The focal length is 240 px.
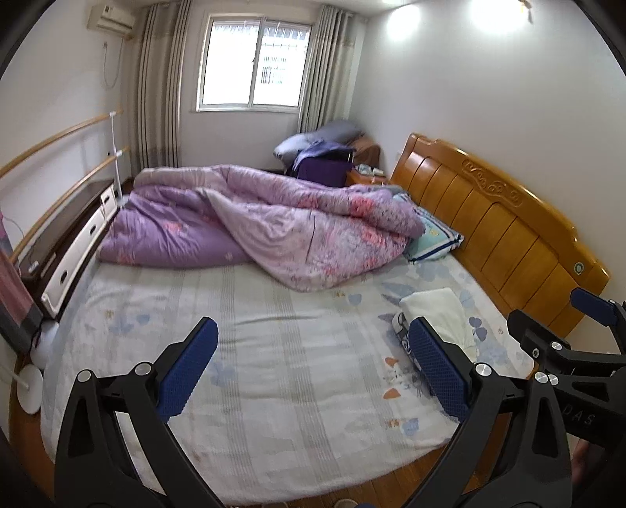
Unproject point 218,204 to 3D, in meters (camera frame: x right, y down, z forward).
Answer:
(-0.463, -0.229, 1.098)

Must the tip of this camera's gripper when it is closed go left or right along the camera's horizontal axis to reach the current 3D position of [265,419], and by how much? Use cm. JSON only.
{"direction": "left", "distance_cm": 13.3}

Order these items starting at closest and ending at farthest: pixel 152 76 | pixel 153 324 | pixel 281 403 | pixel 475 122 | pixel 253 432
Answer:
pixel 253 432 < pixel 281 403 < pixel 153 324 < pixel 475 122 < pixel 152 76

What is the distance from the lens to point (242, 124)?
2.867m

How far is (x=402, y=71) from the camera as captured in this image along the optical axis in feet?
5.931

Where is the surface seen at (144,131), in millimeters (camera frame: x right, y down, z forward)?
(-2279, -1622, 2336)

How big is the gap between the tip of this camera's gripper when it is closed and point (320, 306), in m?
0.825

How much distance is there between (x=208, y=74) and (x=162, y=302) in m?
3.167

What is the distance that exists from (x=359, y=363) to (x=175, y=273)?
83.1cm

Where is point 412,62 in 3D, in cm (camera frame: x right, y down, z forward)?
(96.1, -182.9, 163.1)

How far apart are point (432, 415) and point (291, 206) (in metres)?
1.178

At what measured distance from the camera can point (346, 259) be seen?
1.044 meters

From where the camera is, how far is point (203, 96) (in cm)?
256.2

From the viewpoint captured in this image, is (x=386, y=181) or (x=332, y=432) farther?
(x=386, y=181)

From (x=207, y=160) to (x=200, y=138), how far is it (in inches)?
13.63

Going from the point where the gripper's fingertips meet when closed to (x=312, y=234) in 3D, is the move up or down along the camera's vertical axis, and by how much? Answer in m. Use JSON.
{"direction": "up", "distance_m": 0.115}

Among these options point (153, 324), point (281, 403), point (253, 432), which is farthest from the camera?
point (153, 324)

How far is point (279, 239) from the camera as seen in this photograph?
41.47 inches

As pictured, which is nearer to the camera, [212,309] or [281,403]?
[281,403]

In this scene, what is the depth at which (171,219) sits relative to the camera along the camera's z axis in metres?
1.086

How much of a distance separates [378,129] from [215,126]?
6.978 feet

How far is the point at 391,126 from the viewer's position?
218.6cm

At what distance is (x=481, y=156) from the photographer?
121.0 cm

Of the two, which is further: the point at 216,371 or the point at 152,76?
the point at 152,76

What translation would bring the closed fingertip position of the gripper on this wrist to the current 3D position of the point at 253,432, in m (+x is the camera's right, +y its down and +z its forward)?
(-0.162, 0.459, 0.373)

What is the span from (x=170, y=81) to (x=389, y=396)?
362.9 cm

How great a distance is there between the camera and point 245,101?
2.796 m
